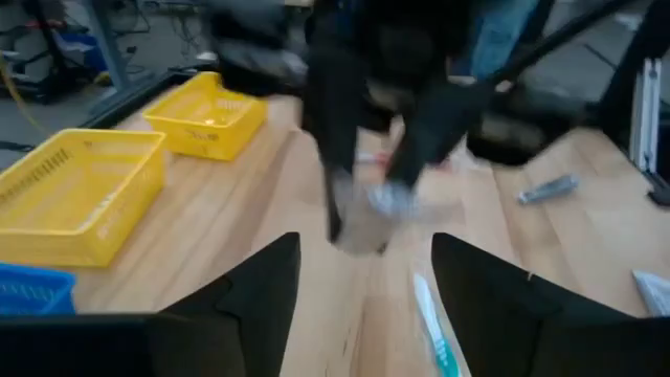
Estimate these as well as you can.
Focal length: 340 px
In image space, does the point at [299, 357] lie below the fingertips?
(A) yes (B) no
(A) yes
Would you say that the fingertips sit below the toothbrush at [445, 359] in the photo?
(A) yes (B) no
(B) no
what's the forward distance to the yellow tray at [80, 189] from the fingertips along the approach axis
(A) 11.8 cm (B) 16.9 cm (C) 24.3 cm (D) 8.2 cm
(C) 24.3 cm
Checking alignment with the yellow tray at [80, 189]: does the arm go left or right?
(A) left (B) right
(A) left
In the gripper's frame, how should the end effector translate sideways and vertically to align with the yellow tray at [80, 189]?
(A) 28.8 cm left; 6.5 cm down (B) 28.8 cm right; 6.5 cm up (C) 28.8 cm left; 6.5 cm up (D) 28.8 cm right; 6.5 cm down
(A) 28.8 cm left; 6.5 cm down
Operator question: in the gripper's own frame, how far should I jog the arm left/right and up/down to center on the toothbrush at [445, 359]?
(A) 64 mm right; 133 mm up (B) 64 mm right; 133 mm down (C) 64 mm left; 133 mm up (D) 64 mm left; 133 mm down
(B) 64 mm right; 133 mm down
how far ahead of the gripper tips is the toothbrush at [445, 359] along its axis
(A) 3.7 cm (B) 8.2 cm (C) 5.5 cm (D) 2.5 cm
(B) 8.2 cm
